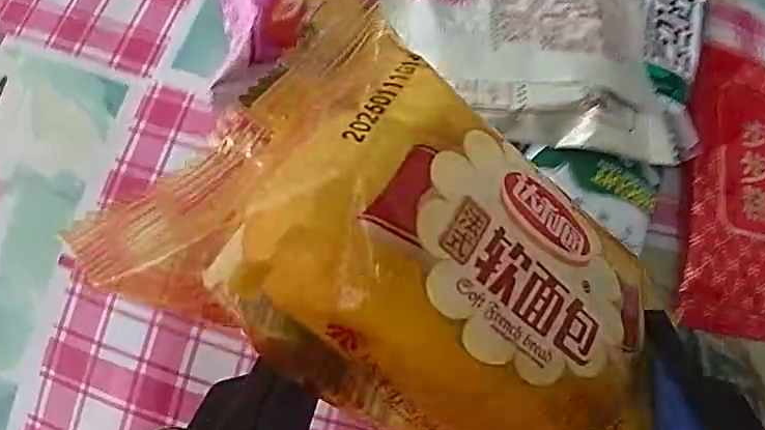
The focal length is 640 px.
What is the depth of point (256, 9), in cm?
16.1
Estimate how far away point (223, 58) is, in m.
0.191
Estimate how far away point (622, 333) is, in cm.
9.9
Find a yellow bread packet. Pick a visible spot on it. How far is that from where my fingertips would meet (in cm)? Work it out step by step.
Where the fingertips would meet: pixel (468, 326), depth ≈ 13.1 cm
Yellow bread packet: pixel (381, 245), depth ≈ 8.1 cm
Ahead = object depth − fingertip depth = 8.1 − 13.1 = -5.0 cm
Right of the fingertips ≈ -1.1 cm
Down from the fingertips ≈ -2.4 cm
Total distance = √(ahead² + right² + down²) = √((-5.0)² + (-1.1)² + (-2.4)²) = 5.7 cm
